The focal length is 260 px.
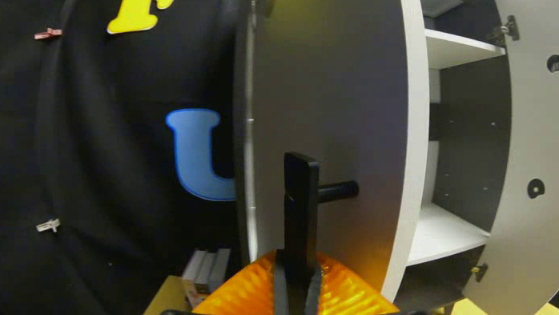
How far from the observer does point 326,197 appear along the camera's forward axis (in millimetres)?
121

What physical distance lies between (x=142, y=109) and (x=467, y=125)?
0.90m

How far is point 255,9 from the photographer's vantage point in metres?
0.30

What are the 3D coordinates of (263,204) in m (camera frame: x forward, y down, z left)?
(0.316, 0.067, 0.020)

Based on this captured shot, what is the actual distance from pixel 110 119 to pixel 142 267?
0.63 m

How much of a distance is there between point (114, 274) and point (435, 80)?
1391 millimetres

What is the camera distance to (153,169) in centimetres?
72.8

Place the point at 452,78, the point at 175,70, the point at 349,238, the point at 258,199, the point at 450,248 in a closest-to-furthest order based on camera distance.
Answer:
the point at 349,238 < the point at 258,199 < the point at 450,248 < the point at 452,78 < the point at 175,70

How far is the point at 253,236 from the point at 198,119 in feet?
1.57

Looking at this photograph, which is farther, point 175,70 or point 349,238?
point 175,70

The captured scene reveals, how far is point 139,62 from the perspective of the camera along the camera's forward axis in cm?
64.7

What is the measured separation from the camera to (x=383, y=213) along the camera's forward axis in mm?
108

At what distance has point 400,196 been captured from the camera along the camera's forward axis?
0.10m

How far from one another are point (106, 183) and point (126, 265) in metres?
0.39

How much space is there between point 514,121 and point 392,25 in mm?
478

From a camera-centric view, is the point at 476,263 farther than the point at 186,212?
No

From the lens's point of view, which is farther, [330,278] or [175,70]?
[175,70]

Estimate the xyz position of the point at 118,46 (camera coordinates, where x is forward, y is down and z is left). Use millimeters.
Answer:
(620, -375, 519)

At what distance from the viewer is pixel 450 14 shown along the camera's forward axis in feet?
1.53

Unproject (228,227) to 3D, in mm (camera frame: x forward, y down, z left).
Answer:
(794, 258, 165)

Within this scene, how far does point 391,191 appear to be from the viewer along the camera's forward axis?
103mm

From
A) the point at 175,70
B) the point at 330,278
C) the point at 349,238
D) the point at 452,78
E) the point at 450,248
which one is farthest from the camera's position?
the point at 175,70

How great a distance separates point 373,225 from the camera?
11.5 centimetres
